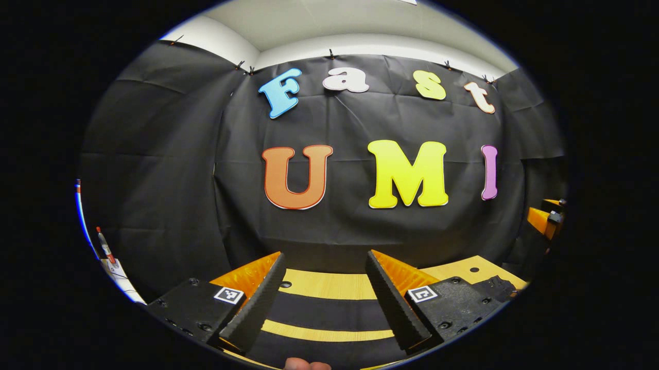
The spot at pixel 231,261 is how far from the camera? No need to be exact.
Roughly 65 cm from the viewpoint.
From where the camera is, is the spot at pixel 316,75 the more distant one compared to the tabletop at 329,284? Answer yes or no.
Yes.
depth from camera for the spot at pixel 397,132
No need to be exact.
About 59 cm from the camera.
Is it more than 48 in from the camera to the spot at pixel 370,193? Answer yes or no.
No.
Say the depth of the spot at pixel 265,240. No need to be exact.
The spot at pixel 265,240 sits about 65 cm away.
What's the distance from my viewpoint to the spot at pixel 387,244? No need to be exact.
Close to 59 cm.
